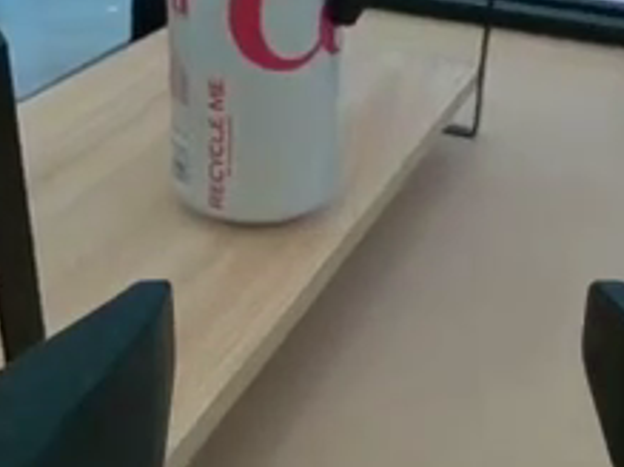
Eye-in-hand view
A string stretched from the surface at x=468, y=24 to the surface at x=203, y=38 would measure 461 mm.
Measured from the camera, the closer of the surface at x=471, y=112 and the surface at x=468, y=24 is the surface at x=471, y=112.
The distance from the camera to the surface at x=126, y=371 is 85 mm.
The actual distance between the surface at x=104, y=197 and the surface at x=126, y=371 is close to 312 mm.
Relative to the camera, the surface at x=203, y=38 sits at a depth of 324 mm.
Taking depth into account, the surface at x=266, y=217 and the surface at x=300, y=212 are 14 mm apart.
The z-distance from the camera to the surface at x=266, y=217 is 364 mm.
